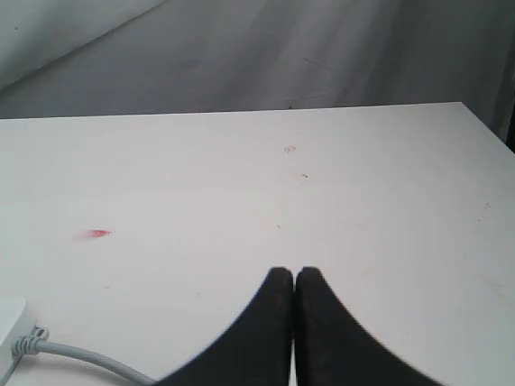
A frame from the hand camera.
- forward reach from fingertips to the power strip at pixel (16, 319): 16 cm
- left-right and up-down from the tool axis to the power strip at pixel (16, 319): 18 cm to the left / 11 cm down
